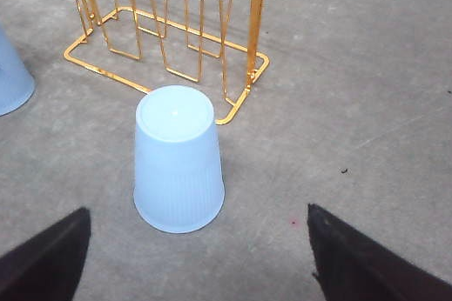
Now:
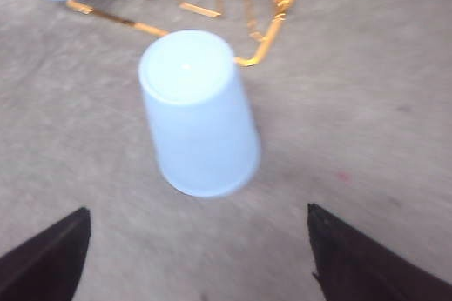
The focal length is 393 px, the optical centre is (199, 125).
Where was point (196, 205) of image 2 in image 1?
[165, 240]
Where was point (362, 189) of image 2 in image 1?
hidden
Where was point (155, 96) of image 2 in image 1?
[148, 133]
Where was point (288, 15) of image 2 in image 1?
[254, 87]
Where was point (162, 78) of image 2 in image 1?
[153, 119]
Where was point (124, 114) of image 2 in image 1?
[107, 155]
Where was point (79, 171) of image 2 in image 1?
[59, 202]
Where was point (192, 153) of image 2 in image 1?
[169, 187]
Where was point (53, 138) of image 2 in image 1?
[37, 171]
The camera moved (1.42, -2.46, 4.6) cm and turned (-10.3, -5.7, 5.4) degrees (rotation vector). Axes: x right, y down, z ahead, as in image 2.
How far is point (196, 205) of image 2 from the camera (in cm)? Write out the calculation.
In image 1: (165, 240)
Lens distortion: small
Corrected for the turn = (165, 240) rotated by (10.3, 5.7, -5.4) degrees = (212, 167)
Parallax in y = 167 − 205 = -38 px
Pixels from centre = 167 − 125 = 42 px
Depth = (focal length × move down − pixels from centre × move ahead) ÷ parallax = (393 × (-2.46) − 42 × 4.6) ÷ (-38) = (-966.78 − 193.2) ÷ (-38) = -1159.98 ÷ (-38) = 30.5 cm
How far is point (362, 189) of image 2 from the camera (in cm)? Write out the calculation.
In image 1: hidden, so can't triangulate
Estimated depth ≈ 28.6 cm
